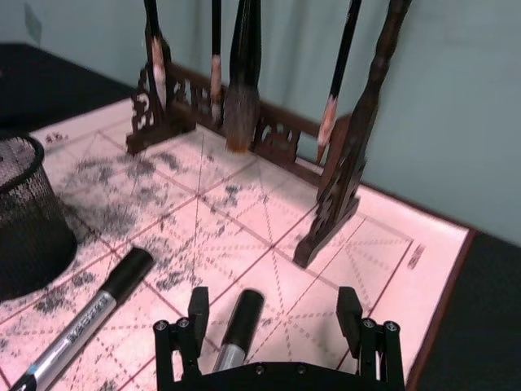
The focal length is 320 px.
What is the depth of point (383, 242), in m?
0.315
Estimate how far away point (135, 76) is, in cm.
55.5
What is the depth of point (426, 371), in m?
0.218
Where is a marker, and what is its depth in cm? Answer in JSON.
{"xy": [131, 270], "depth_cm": 25.2}
